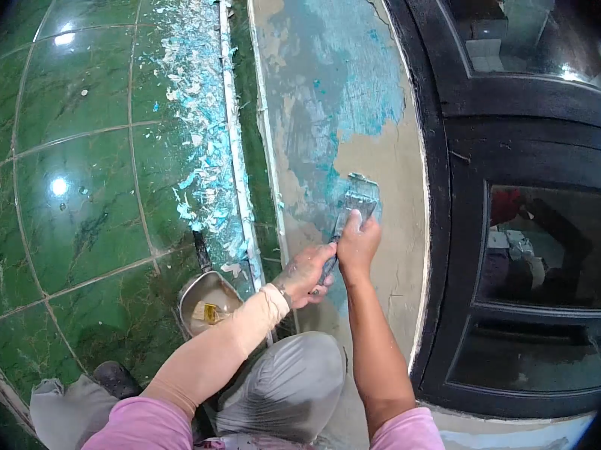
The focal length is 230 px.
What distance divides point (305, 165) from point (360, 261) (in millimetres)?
246

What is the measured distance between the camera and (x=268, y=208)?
0.604 meters

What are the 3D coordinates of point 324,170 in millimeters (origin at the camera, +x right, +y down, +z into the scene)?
(49, -111, 462)

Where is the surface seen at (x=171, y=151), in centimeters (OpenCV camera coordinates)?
(-30.0, -17.4, 46.2)

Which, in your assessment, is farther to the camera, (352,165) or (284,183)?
(284,183)

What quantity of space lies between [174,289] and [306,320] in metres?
0.378

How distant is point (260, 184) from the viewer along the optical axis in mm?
606

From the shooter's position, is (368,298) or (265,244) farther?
(265,244)

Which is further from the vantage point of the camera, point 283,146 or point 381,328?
point 283,146

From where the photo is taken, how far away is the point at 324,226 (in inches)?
19.92

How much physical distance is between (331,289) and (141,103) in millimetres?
639

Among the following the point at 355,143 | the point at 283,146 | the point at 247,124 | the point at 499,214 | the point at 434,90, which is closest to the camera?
the point at 434,90

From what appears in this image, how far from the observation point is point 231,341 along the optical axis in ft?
0.897

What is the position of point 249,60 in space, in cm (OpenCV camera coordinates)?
(-13.4, -44.6, 49.7)

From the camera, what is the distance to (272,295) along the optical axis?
1.026 feet

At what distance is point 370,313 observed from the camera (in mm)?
334

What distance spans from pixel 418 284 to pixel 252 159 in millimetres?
507

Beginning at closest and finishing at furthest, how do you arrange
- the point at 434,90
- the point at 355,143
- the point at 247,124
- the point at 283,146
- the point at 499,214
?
the point at 434,90 → the point at 355,143 → the point at 283,146 → the point at 247,124 → the point at 499,214

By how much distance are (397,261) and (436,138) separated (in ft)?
0.761

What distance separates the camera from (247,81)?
1.736 ft

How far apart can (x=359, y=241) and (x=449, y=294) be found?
8.69 inches

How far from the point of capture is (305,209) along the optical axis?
526 millimetres

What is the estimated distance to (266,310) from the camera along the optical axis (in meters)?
0.305
